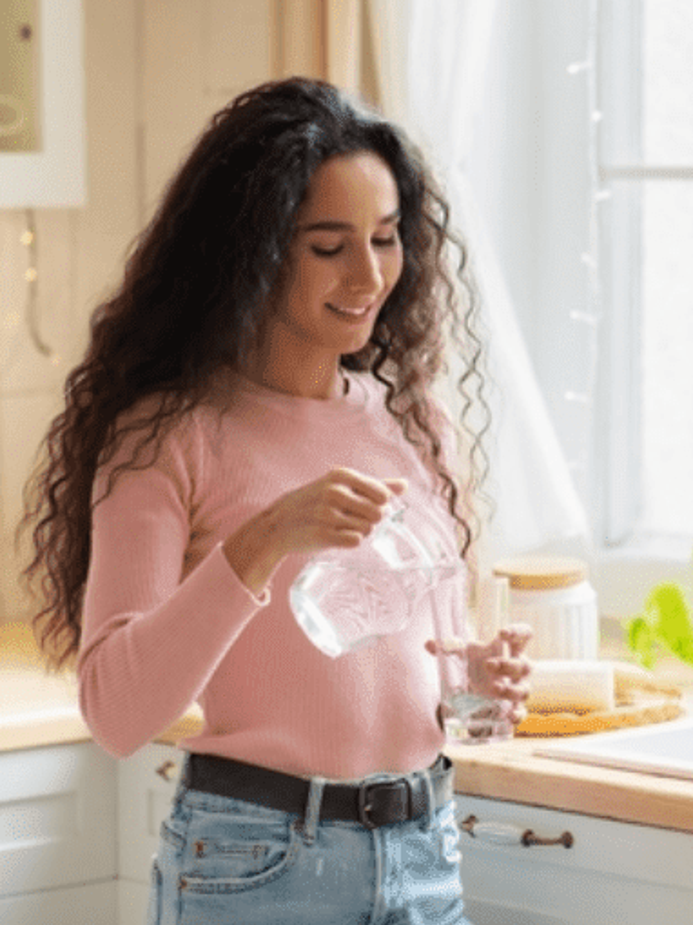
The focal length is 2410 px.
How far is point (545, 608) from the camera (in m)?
3.053
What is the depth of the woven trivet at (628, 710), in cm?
280.9
